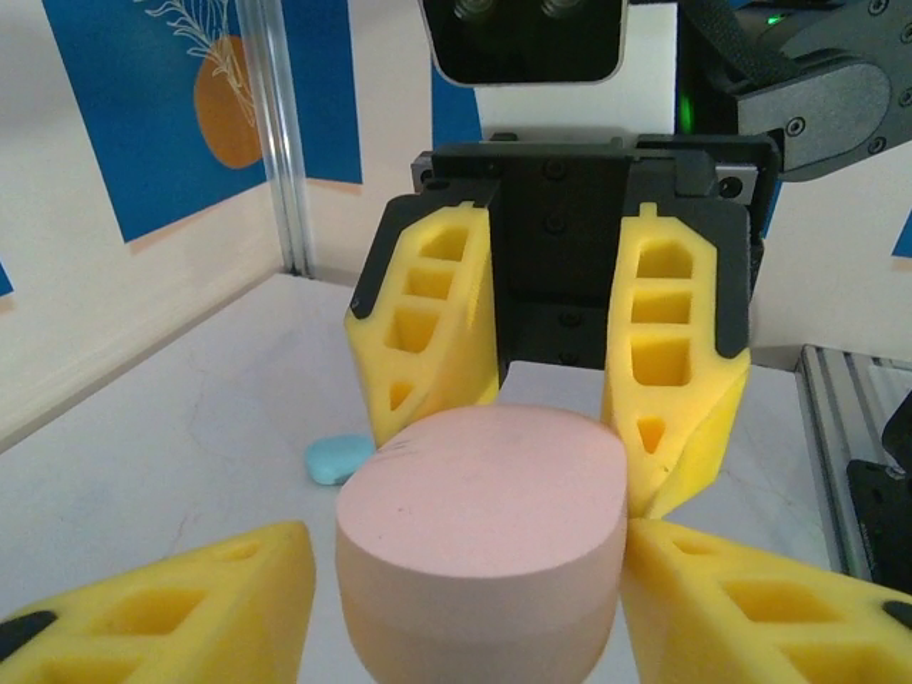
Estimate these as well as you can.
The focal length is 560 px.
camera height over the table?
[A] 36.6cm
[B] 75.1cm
[A] 36.6cm
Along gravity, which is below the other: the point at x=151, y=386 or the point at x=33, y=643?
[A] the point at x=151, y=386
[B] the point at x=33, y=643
[A] the point at x=151, y=386
